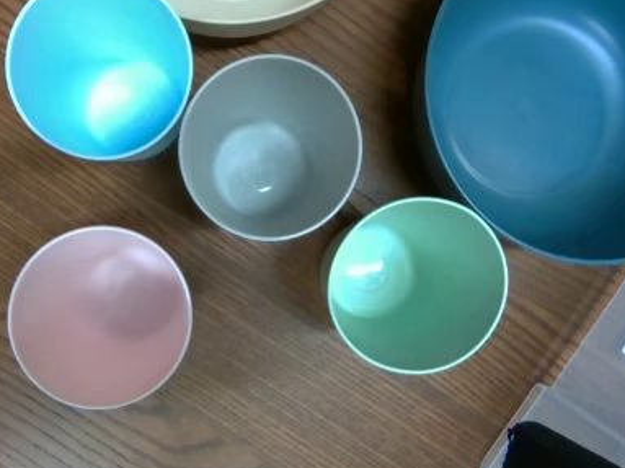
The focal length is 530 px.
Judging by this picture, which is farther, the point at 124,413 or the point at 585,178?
the point at 585,178

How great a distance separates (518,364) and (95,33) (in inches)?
11.72

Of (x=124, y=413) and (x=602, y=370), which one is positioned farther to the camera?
(x=602, y=370)

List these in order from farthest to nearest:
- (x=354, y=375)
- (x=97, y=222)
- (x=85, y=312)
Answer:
(x=354, y=375)
(x=97, y=222)
(x=85, y=312)

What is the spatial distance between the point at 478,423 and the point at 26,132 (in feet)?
1.027

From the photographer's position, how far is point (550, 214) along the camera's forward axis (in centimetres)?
32.2

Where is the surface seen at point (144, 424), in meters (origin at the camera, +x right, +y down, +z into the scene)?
(-0.098, 0.111, 0.295)

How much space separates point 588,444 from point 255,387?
0.203 metres

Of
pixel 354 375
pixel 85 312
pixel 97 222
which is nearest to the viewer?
pixel 85 312

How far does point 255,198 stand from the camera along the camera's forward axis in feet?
0.990

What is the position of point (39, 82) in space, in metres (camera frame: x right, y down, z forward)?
(-0.124, -0.069, 0.231)

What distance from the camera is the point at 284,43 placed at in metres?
0.306

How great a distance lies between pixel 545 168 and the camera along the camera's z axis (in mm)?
329

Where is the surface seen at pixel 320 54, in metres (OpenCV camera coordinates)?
(0.004, -0.103, 0.310)

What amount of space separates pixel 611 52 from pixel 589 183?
0.076 meters

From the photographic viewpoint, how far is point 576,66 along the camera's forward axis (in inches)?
13.02

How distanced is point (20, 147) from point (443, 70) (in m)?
0.241

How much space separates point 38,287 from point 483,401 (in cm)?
25.7

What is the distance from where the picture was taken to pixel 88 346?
25.4 centimetres

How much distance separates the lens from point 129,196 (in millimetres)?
293

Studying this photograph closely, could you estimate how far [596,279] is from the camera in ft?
1.098

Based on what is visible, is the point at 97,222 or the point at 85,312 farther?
the point at 97,222

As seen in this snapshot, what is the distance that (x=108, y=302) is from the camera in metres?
0.285
